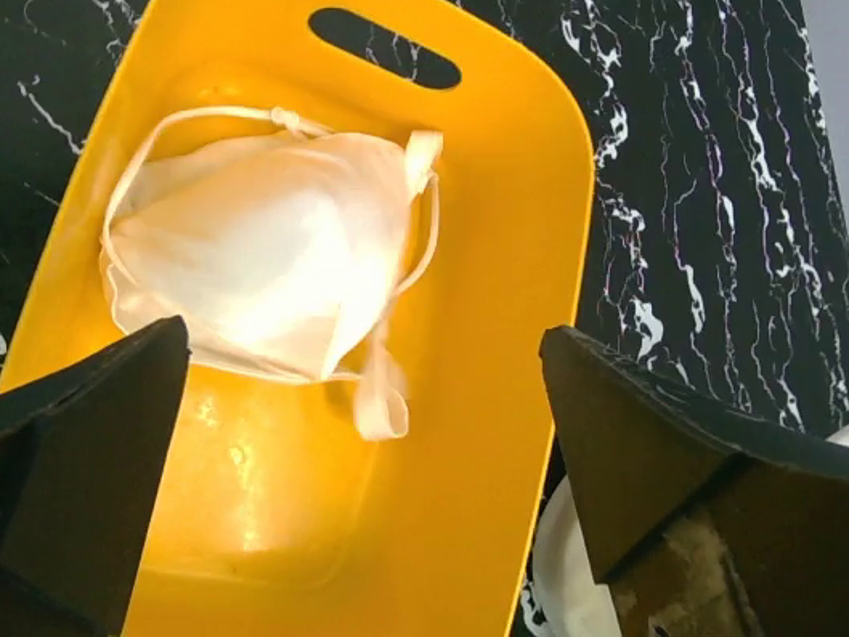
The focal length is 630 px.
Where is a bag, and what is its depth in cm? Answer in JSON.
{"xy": [267, 239], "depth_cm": 27.8}
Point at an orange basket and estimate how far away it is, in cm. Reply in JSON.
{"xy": [299, 528], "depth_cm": 34.0}
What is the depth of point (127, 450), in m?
0.114
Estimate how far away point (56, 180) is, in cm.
31.3
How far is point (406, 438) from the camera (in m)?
0.356
